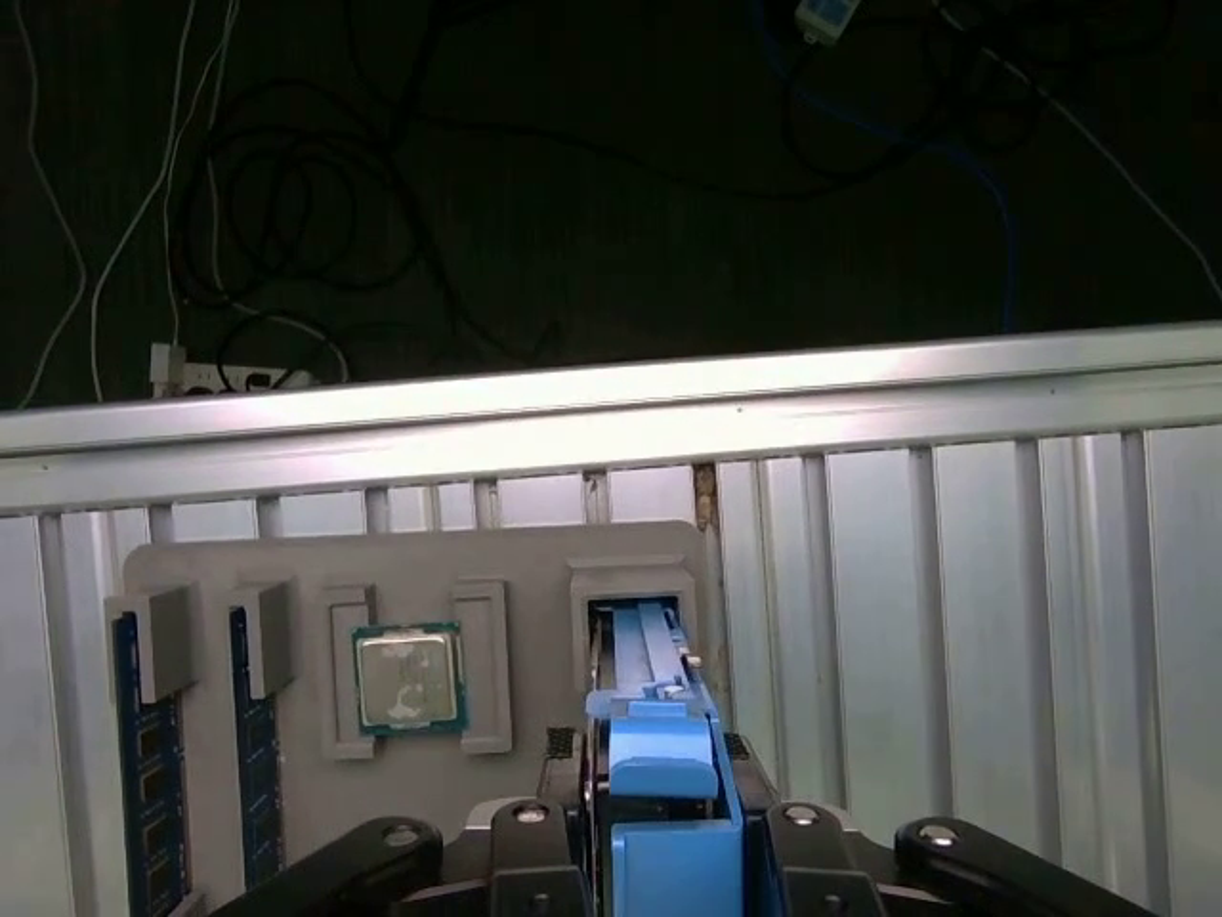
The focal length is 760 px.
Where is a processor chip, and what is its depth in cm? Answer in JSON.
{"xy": [409, 673], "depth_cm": 25.5}
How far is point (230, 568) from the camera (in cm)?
26.5
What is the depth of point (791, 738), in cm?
27.7
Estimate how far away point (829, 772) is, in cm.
27.8
